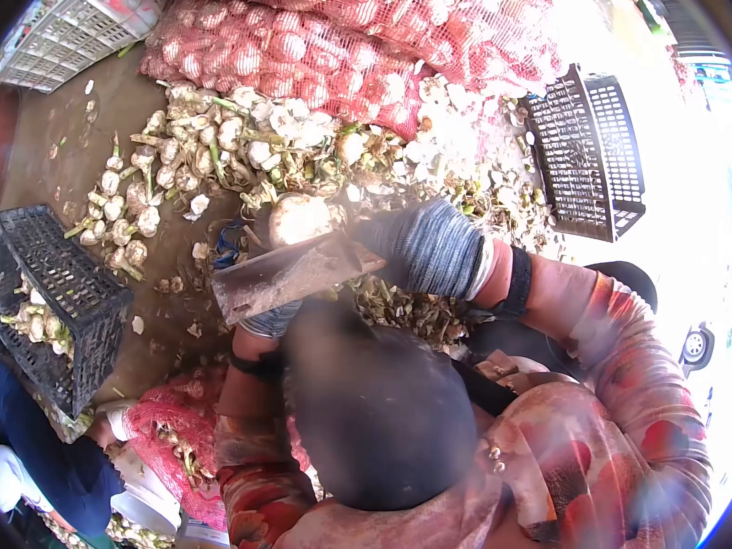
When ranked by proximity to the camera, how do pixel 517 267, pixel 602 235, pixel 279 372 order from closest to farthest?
1. pixel 517 267
2. pixel 279 372
3. pixel 602 235

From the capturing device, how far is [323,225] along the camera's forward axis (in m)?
0.271

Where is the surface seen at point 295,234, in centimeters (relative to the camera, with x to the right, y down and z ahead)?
(-6.7, -3.9, 26.1)

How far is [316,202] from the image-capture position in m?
0.271

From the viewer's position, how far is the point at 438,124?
0.470 metres

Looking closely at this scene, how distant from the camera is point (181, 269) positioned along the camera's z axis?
49.2 cm

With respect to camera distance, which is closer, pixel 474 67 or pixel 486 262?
pixel 486 262

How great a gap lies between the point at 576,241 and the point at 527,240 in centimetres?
31.7

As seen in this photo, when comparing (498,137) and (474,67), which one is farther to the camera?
(498,137)

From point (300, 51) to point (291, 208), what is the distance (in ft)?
0.859

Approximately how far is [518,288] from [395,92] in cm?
34.9

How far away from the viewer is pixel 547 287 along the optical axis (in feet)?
0.744

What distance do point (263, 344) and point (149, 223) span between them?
377 millimetres

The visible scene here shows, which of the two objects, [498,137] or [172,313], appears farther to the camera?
[498,137]

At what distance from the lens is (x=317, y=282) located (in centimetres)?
24.5

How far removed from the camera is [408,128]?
46.6cm

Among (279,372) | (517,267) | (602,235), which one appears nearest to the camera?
(517,267)

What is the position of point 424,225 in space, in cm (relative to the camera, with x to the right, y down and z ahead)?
(5.1, -4.3, 23.9)

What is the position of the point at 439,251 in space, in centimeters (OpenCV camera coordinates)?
(6.5, -2.0, 24.0)

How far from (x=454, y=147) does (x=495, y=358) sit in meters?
0.406

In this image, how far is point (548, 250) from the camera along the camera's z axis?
2.180ft

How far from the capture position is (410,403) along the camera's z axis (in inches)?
5.85

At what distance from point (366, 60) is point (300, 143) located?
174mm
